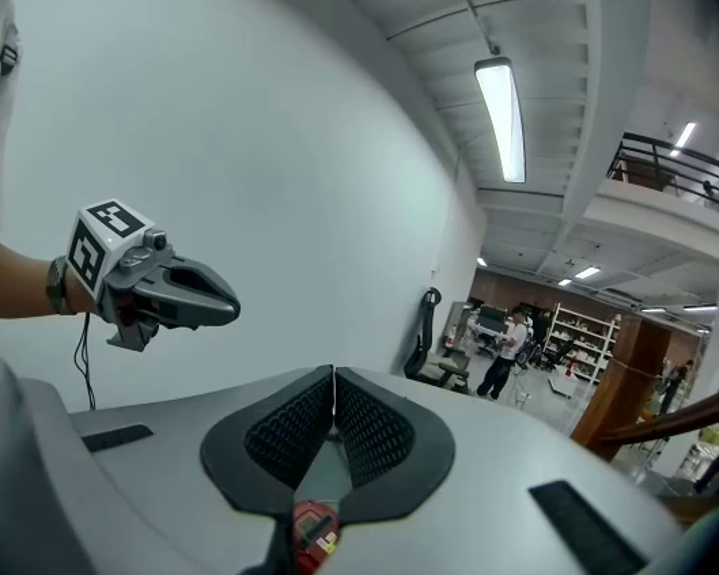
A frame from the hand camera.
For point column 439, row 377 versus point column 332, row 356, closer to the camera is point column 332, row 356.
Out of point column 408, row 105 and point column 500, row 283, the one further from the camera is point column 500, row 283.
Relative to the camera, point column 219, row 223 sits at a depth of 54.5 centimeters.
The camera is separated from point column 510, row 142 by 98.3 centimeters.
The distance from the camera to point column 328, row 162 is 75.7 centimeters.
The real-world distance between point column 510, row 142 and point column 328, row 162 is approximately 120.7 centimeters.
